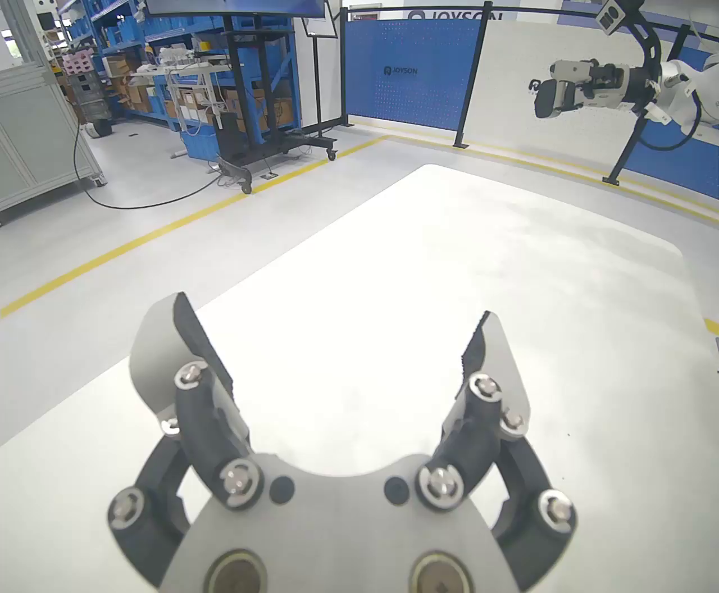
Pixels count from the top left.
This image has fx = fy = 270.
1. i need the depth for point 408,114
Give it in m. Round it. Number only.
2.99
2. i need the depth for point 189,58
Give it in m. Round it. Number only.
1.90
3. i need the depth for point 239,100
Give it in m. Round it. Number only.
2.03
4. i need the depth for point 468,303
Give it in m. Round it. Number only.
0.37
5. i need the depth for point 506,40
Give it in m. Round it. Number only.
2.10
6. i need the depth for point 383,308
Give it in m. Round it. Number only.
0.36
